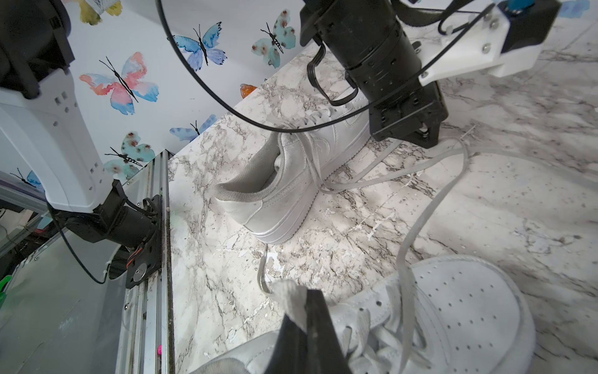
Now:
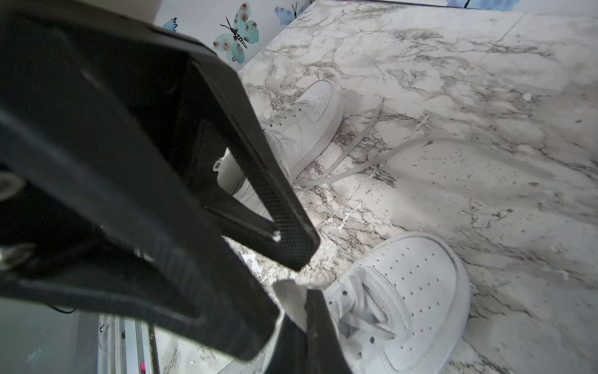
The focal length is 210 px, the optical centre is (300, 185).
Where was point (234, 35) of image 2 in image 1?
[272, 40]
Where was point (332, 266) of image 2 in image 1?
[358, 276]
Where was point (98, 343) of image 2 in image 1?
[121, 320]
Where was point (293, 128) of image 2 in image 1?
[328, 128]
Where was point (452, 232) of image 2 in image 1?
[501, 254]
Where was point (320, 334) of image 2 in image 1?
on the gripper
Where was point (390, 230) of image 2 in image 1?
[426, 244]
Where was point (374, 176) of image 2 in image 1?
[410, 185]
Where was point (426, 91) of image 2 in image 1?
[473, 100]
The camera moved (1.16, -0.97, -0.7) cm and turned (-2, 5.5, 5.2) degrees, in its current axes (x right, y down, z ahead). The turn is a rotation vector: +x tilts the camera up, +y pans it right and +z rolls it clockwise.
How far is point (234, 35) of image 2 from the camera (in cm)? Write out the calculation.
Same point in image 1: (272, 40)
Lens distortion: small, but non-square pixels can throw off triangulation
Estimated depth ≈ 61.1 cm
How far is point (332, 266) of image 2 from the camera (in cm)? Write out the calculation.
Same point in image 1: (358, 276)
Lens distortion: small, but non-square pixels can throw off triangulation
Estimated depth ≈ 24.9 cm
